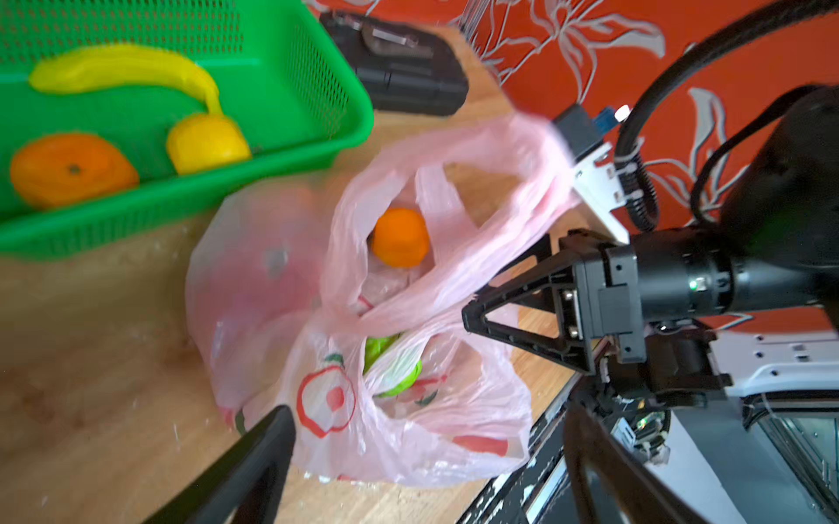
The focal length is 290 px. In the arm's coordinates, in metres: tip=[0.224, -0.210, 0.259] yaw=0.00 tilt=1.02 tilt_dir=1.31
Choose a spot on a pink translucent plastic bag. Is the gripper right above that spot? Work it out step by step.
Pink translucent plastic bag: pixel (356, 446)
Spot straight below the gripper: (344, 424)
Error right in the image ≈ 0.010 m
Error up in the image ≈ -0.013 m
Image right, in the arm's axes = (cos(yaw), sin(yaw)) = (cos(0.00), sin(0.00)) = (1.000, 0.000)
Image up, in the arm's axes = (-sin(yaw), cos(yaw)) = (0.000, 1.000)
Move = error right * image right + error up * image up = 0.010 * (1.000, 0.000) + (-0.013) * (0.000, 1.000) = (0.010, -0.013) m
Target = tip + move = (0.224, -0.210) + (0.010, -0.013) = (0.234, -0.223) m
Length of the move = sqrt(0.010^2 + (-0.013)^2) = 0.016 m
Lined up (within 0.02 m)? 0.016 < 0.02, so yes
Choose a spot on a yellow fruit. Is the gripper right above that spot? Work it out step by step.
Yellow fruit: pixel (205, 140)
Spot straight below the gripper: (344, 424)
Error right in the image ≈ -0.153 m
Error up in the image ≈ 0.220 m
Image right, in the arm's axes = (cos(yaw), sin(yaw)) = (cos(0.00), sin(0.00)) = (1.000, 0.000)
Image up, in the arm's axes = (-sin(yaw), cos(yaw)) = (0.000, 1.000)
Move = error right * image right + error up * image up = -0.153 * (1.000, 0.000) + 0.220 * (0.000, 1.000) = (-0.153, 0.220) m
Target = tip + move = (0.224, -0.210) + (-0.153, 0.220) = (0.071, 0.010) m
Length of the move = sqrt((-0.153)^2 + 0.220^2) = 0.268 m
Lined up (within 0.02 m)? 0.268 >= 0.02, so no
